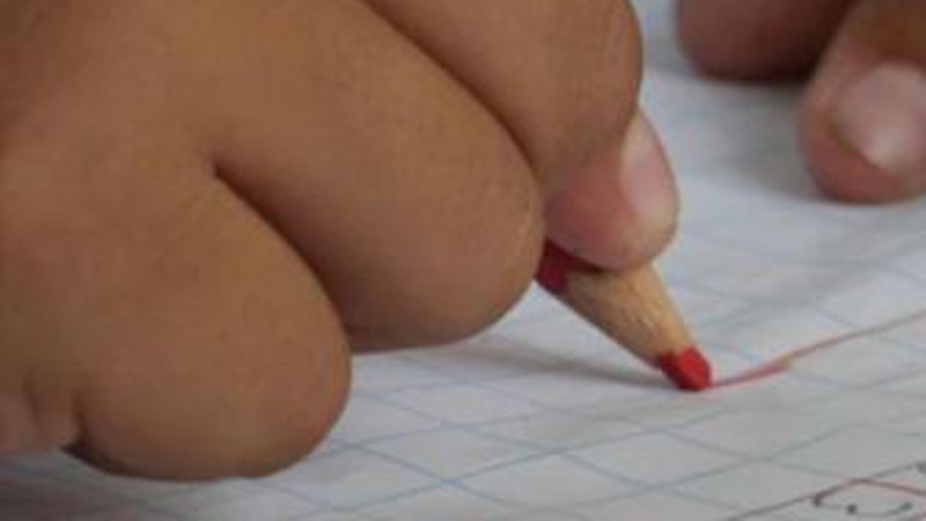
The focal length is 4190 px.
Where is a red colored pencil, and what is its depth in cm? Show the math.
Pixel: (629, 312)
Opposite edges: (544, 249), (709, 376)
Span in the image = sqrt((709 - 544)^2 + (376 - 249)^2) = 208 px
True span ≈ 2.0 cm
Depth = focal length * true span / span in the image = 4190 * 2.0 / 208 = 40.3 cm
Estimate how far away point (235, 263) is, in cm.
34.8
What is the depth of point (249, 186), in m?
0.353
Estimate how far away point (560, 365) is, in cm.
41.6
